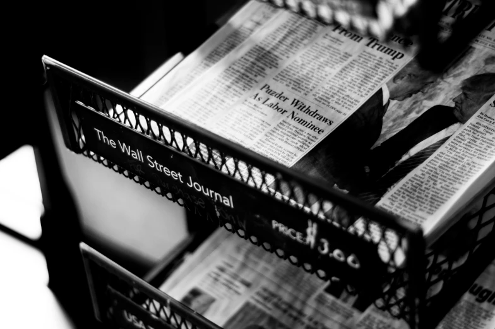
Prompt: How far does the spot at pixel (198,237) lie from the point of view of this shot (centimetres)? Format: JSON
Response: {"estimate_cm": 105.2}

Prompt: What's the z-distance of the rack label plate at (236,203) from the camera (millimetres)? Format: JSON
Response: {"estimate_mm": 719}

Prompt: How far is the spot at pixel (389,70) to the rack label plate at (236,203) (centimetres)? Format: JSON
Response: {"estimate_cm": 19.6}

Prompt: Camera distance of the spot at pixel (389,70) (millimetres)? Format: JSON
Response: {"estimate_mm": 813}

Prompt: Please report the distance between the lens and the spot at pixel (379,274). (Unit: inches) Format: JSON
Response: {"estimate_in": 26.4}

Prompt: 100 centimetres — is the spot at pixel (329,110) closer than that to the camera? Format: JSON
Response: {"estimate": true}

